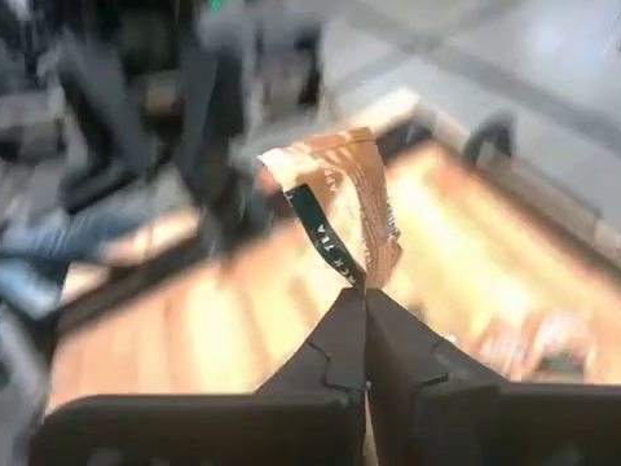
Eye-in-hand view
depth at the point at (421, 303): 51 cm.
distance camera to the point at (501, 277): 49 cm.
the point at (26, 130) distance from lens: 23 cm.
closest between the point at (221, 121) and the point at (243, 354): The point at (221, 121).
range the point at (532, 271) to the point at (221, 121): 41 cm.
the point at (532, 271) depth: 48 cm.
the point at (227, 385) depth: 53 cm.
